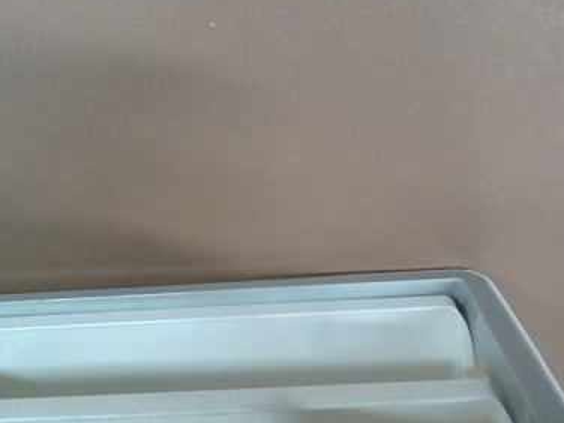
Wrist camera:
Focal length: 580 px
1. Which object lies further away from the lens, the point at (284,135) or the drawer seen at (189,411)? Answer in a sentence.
Seen from the camera, of the point at (284,135) and the drawer seen at (189,411) the further one is the point at (284,135).
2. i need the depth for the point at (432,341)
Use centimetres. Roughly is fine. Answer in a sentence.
Seen from the camera, the point at (432,341) lies at a depth of 24 cm.
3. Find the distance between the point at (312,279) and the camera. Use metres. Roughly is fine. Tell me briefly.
The depth of the point at (312,279) is 0.27 m.
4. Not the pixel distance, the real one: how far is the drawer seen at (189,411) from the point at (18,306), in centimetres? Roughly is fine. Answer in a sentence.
A straight line from the drawer seen at (189,411) to the point at (18,306) would be 12 cm long.
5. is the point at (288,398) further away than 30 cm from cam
No
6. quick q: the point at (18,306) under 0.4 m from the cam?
Yes
